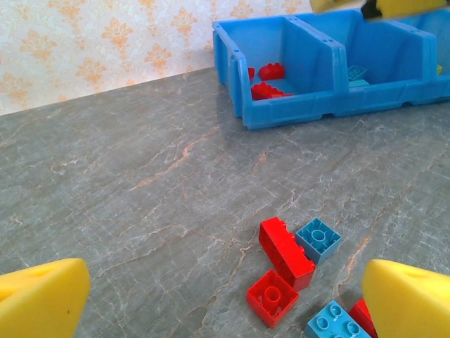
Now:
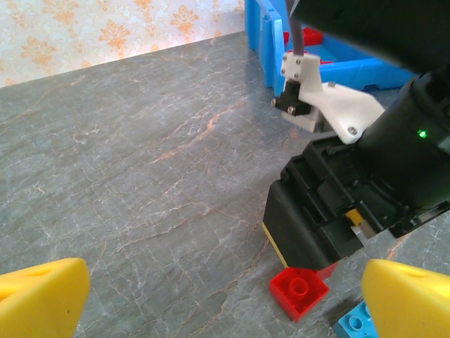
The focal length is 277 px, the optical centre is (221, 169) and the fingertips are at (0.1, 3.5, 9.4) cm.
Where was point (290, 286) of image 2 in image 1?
[265, 295]
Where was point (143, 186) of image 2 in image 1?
[122, 213]
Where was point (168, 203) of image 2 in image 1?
[147, 227]
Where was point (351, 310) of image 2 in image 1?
[319, 313]
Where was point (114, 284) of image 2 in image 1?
[96, 308]
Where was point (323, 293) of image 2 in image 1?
[294, 299]
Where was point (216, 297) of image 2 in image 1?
[197, 313]
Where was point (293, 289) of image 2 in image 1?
[267, 297]
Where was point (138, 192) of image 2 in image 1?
[118, 218]
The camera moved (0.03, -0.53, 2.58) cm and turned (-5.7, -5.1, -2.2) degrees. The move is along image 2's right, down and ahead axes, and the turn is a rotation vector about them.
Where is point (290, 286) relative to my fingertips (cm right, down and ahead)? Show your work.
Same point in image 1: (265, 295)
Lens distortion: small
With the camera's turn undone = (265, 295) rotated by (5.7, 5.1, 2.2) degrees = (284, 267)
Shift in y = 267 − 286 = -19 px
Pixels from centre = 267 − 169 = 98 px
Depth = (focal length × move down − pixels from centre × move ahead) / shift = (277 × (-0.53) − 98 × 2.58) / (-19) = (-146.81 − 252.84) / (-19) = -399.65 / (-19) = 21.0 cm
Right of the camera = (x − centre x) × depth / focal length = (290 − 221) × 21.0 / 277 = 5.2 cm
Down from the camera = (y − centre y) × depth / focal length = (286 − 169) × 21.0 / 277 = 8.9 cm
Offset = (right, down, depth) − fingertips = (5.2, 8.9, 21.0) − (0.1, 3.5, 9.4) = (5.1, 5.4, 11.6) cm
Between the fingers? no
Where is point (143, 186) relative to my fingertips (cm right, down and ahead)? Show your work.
Same point in image 1: (122, 213)
Lens distortion: small
With the camera's turn undone = (122, 213) rotated by (5.7, 5.1, 2.2) degrees = (149, 181)
Shift in x = 149 − 143 = 6 px, too small to triangulate
Estimated depth ≈ 31.6 cm
Right of the camera = (x − centre x) × depth / focal length = (143 − 221) × 31.6 / 277 = -8.9 cm
Down from the camera = (y − centre y) × depth / focal length = (186 − 169) × 31.6 / 277 = 1.9 cm
Offset = (right, down, depth) − fingertips = (-8.9, 1.9, 31.6) − (0.1, 3.5, 9.4) = (-9.0, -1.6, 22.2) cm
Between the fingers? no
